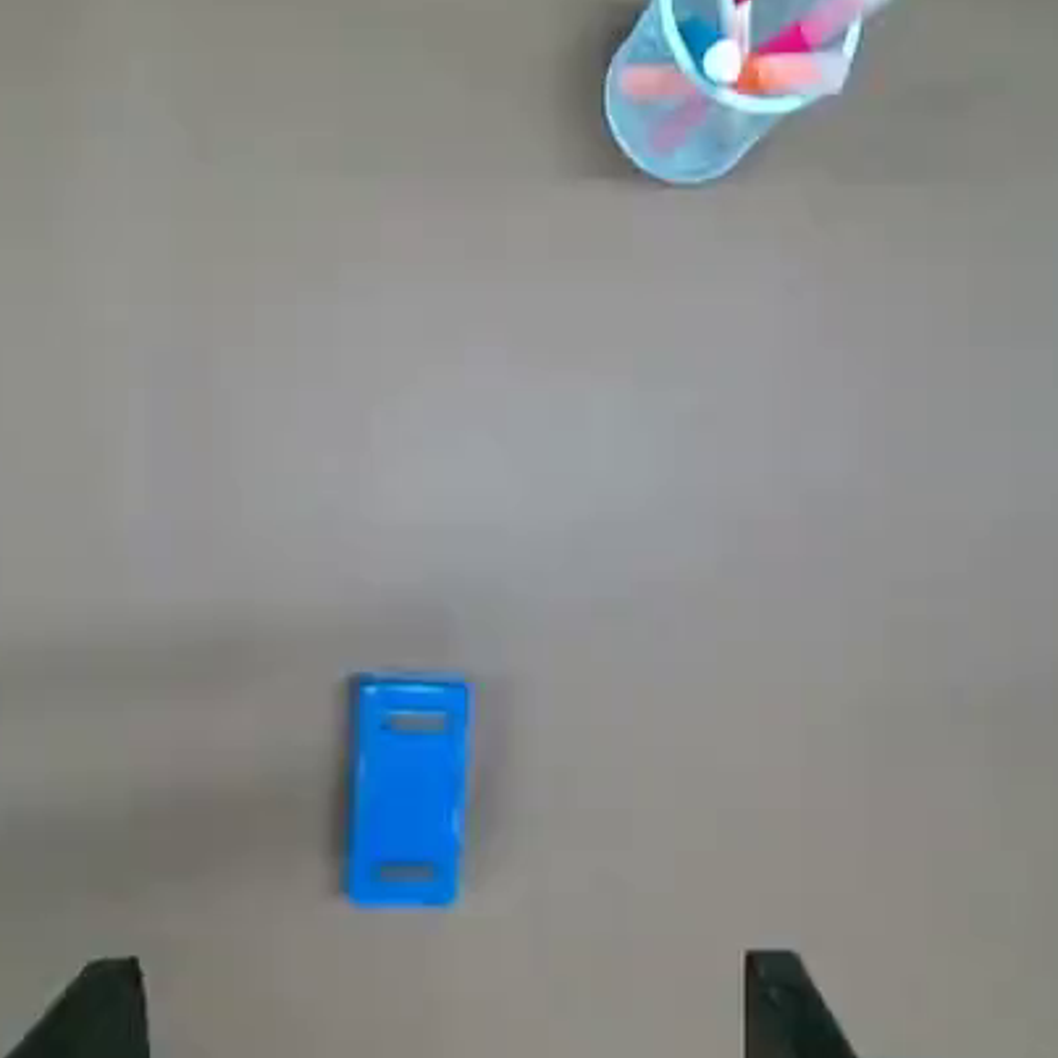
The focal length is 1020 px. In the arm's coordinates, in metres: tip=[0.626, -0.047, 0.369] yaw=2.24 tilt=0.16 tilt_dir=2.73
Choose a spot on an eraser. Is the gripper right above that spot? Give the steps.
Eraser: at (408, 786)
Going straight down, the gripper lands at: (397, 693)
Gap right in the picture ≈ 0.004 m
Gap up in the picture ≈ -0.043 m
Picture right, in the arm's axes = (cos(yaw), sin(yaw)) = (cos(2.24), sin(2.24)) = (-0.620, 0.784)
Picture up, in the arm's axes = (-sin(yaw), cos(yaw)) = (-0.784, -0.620)
Move = gap right × picture right + gap up × picture up = 0.004 × (-0.620, 0.784) + (-0.043) × (-0.784, -0.620) = (0.031, 0.030) m
Goal = tip + move = (0.626, -0.047) + (0.031, 0.030) = (0.657, -0.017) m
Distance to move = √(0.031² + 0.030²) = 0.043 m
Lined up (within 0.02 m)? 0.043 ≥ 0.02, so no
